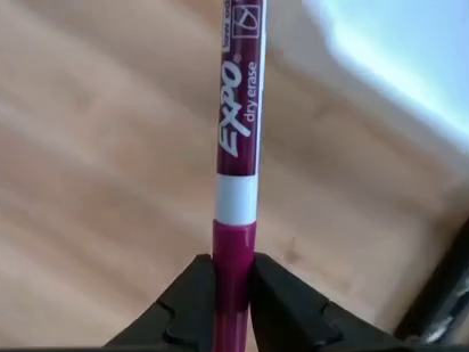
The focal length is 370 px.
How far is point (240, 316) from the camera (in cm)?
9.7
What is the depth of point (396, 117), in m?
0.220
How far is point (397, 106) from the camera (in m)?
0.218
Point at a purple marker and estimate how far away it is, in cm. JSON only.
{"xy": [252, 18], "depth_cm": 8.2}
